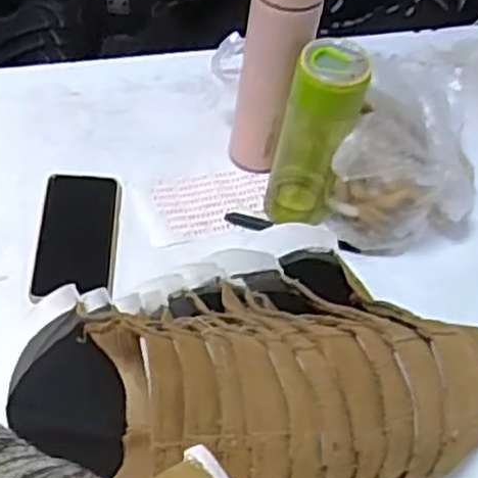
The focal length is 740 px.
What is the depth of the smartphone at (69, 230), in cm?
75.5
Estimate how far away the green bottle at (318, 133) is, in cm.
71.1
